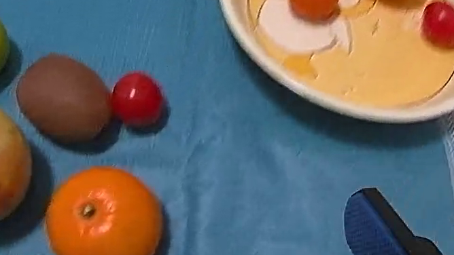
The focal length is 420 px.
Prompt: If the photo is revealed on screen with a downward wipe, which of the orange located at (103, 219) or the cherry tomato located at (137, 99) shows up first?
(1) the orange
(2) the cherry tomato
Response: 2

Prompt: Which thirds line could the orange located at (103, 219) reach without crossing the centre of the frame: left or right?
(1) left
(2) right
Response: 1

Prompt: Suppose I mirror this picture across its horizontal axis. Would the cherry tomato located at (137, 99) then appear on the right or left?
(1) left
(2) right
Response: 1

